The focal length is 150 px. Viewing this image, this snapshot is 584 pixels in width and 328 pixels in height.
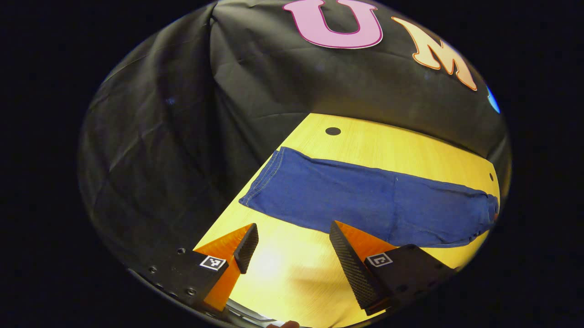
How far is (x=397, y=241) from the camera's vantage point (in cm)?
15.7

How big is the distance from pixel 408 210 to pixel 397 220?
0.124ft

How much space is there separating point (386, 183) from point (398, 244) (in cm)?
14.1

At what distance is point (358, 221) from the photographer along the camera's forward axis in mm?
201

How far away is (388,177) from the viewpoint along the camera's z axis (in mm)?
253

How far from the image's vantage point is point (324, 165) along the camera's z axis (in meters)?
0.30

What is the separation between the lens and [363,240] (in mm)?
88

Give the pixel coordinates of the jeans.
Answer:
(364, 200)

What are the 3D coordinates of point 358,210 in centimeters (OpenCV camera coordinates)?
(11.1, 8.4, 21.4)

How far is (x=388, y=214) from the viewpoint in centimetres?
19.8

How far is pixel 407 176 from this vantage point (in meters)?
0.24

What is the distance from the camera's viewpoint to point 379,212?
0.20 meters

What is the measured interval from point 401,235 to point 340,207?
12.8cm

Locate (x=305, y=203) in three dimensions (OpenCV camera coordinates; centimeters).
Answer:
(2.5, 7.3, 24.3)

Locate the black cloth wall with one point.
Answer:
(182, 136)
